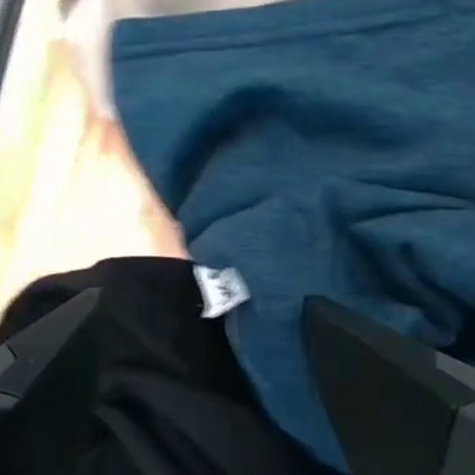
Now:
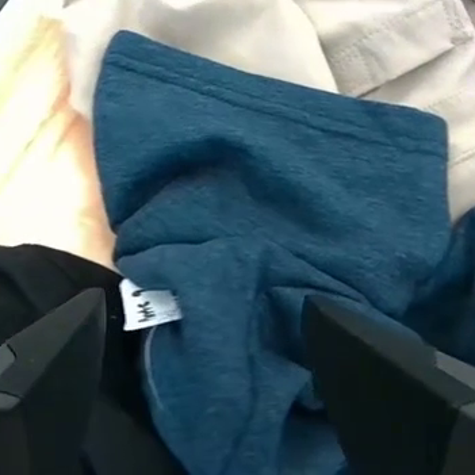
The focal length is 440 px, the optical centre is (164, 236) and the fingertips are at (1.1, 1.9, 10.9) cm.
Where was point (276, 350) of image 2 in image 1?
[375, 292]
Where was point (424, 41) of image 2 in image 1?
out of view
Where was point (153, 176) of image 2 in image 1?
[193, 153]
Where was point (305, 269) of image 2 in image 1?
[382, 195]
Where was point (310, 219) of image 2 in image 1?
[373, 137]
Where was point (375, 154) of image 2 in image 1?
[435, 32]
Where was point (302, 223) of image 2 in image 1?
[365, 144]
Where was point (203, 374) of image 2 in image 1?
[285, 347]
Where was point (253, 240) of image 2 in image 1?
[314, 182]
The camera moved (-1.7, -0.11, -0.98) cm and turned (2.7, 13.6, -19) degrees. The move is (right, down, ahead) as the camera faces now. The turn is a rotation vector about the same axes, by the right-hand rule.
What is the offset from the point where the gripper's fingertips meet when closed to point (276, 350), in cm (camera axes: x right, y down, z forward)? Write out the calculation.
In image 1: (375, 292)
Lens distortion: small
Corrected for the turn = (375, 292) rotated by (-2.7, -13.6, 19) degrees = (231, 353)
Shift in x = 231 − 276 = -45 px
Pixels from centre = 231 − 164 = 67 px
Depth = (focal length × move right − pixels from centre × move ahead) ÷ shift = (440 × (-1.7) − 67 × (-0.98)) ÷ (-45) = (-748 − (-65.66)) ÷ (-45) = -682.34 ÷ (-45) = 15.2 cm
Right of the camera = (x − centre x) × depth ÷ focal length = (276 − 164) × 15.2 ÷ 440 = 3.9 cm
Down from the camera = (y − centre y) × depth ÷ focal length = (350 − 236) × 15.2 ÷ 440 = 3.9 cm
Offset = (right, down, depth) − fingertips = (3.9, 3.9, 15.2) − (1.1, 1.9, 10.9) = (2.8, 2.0, 4.3) cm
Between the fingers? no
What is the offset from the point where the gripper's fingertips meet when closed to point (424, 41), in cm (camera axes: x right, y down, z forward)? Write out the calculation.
In image 1: out of view, so can't triangulate
Estimated depth ≈ 21.1 cm
Right of the camera ≈ 12.6 cm
Down from the camera ≈ -9.5 cm
Offset = (right, down, depth) − fingertips = (12.6, -9.5, 21.1) − (1.1, 1.9, 10.9) = (11.5, -11.4, 10.2) cm
Between the fingers? no
